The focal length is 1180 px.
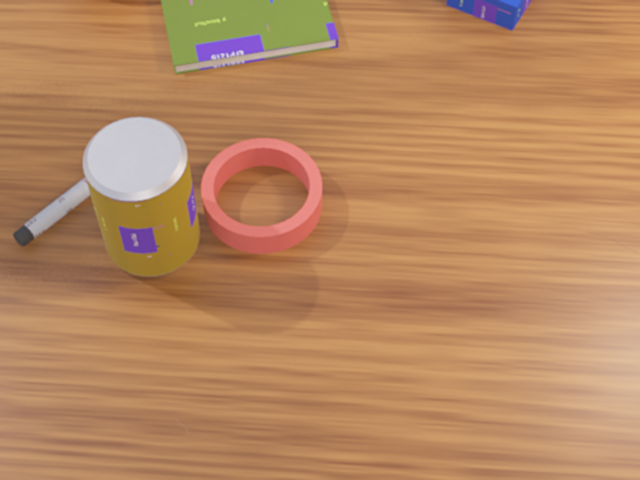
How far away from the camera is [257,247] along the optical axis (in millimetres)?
915

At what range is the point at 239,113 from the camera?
39.31 inches

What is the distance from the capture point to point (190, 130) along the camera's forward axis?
989mm

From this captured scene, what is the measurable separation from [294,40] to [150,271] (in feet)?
0.844

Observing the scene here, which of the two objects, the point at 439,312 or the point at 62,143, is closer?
the point at 439,312

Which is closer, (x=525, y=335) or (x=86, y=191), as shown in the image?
(x=525, y=335)

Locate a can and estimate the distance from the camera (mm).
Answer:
(143, 195), 821 mm

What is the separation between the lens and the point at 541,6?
1.064 meters

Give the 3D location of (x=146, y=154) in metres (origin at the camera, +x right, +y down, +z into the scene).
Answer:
(-0.123, -0.060, 0.838)

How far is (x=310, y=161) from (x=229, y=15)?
184mm

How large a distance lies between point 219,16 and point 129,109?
0.120 meters

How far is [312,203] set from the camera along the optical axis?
91.9cm

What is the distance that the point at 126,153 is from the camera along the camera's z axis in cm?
83.8

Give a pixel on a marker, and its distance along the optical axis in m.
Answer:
(52, 213), 0.929 m

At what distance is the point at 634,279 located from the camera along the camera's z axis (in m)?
0.909

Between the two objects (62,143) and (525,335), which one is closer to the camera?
(525,335)

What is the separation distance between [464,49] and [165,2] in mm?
268

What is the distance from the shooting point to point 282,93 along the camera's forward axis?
1010 millimetres

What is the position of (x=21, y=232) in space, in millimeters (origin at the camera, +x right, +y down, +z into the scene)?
(-231, -6, 918)
